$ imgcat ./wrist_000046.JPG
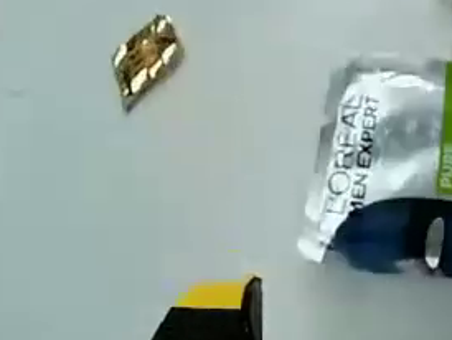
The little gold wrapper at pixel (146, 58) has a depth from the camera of 25.9cm.
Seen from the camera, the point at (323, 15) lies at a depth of 19.8cm.
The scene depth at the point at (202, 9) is 24.7cm.
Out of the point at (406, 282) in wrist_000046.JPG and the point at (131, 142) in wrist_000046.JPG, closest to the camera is the point at (406, 282) in wrist_000046.JPG.
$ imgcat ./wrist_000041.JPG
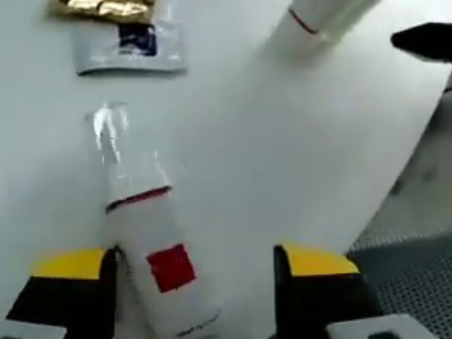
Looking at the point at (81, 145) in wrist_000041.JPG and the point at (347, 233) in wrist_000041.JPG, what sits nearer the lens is the point at (81, 145) in wrist_000041.JPG.
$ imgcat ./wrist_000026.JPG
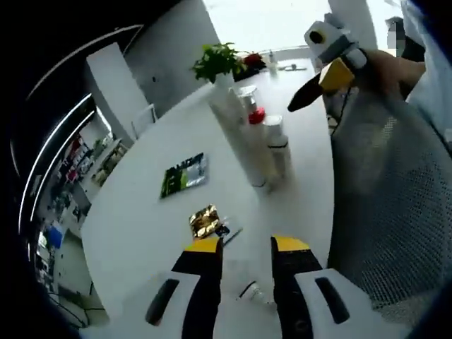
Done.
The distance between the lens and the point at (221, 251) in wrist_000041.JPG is 15.5cm.
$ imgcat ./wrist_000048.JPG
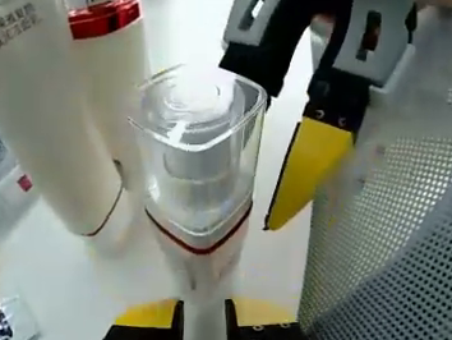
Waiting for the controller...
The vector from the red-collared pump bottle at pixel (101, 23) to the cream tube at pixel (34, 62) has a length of 3.8cm.
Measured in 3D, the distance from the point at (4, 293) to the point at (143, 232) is 11.2cm.
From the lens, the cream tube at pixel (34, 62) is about 6.8cm away.
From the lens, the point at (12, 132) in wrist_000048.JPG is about 7.0cm away.
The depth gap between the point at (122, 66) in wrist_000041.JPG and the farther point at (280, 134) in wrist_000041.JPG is 3.1cm.
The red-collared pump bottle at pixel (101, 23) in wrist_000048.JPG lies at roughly 9.3cm from the camera.
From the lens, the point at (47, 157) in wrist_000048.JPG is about 8.6cm away.
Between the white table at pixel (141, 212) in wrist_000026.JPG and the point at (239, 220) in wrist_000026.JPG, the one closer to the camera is the point at (239, 220) in wrist_000026.JPG.
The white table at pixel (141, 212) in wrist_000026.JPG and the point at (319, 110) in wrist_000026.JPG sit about 60.4cm from each other.
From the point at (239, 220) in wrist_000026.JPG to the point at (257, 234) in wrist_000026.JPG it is 4.3cm.
